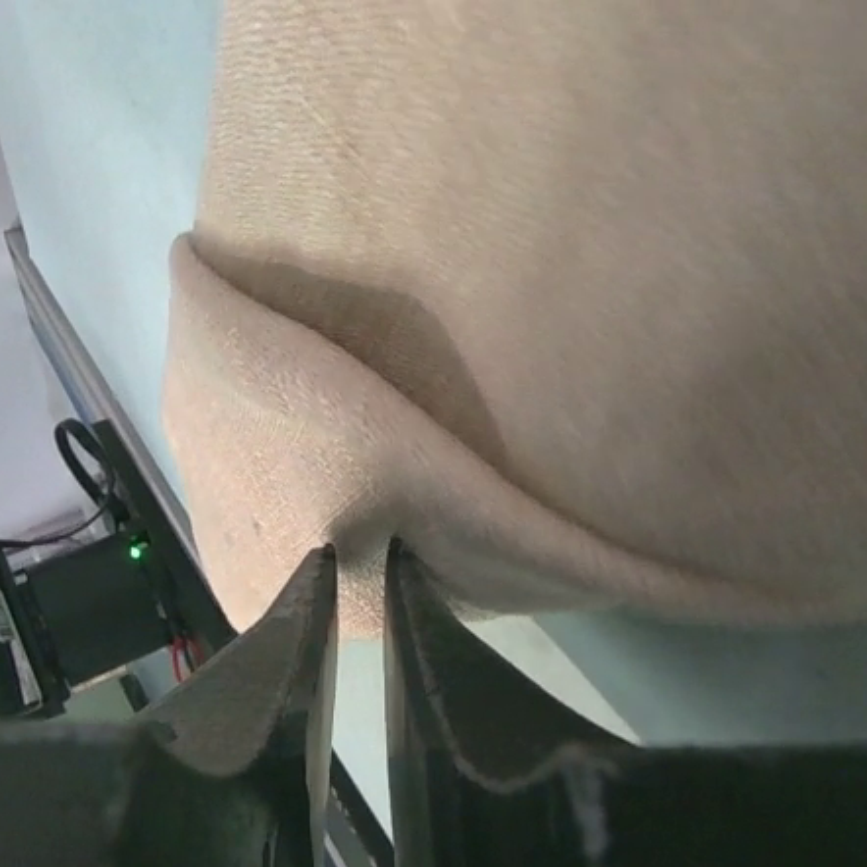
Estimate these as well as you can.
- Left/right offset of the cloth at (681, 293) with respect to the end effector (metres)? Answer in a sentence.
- I need to move sideways to line up with the cloth at (681, 293), and the move is 0.034 metres right.
